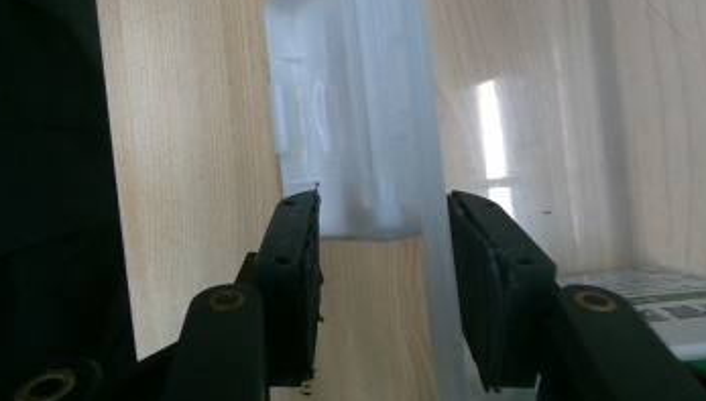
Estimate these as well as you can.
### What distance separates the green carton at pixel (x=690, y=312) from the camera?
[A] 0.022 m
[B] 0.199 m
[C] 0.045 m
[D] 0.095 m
[D] 0.095 m

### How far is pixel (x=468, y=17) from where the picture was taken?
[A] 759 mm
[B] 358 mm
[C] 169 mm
[C] 169 mm

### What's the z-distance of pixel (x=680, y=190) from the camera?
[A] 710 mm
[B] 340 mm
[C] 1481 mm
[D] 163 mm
[D] 163 mm

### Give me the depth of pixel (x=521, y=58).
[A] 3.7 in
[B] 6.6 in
[B] 6.6 in

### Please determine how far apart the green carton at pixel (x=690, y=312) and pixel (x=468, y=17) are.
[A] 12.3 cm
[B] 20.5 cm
[A] 12.3 cm

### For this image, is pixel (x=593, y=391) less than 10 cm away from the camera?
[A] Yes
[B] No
[A] Yes

